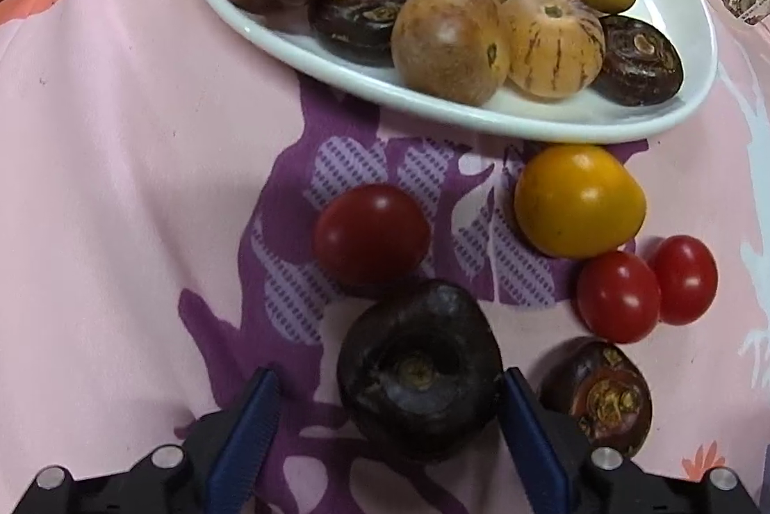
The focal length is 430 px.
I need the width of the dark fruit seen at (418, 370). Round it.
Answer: 4 centimeters.
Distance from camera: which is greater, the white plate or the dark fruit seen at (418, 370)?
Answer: The white plate.
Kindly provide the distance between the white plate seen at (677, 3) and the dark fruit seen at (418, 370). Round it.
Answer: 23 centimeters.
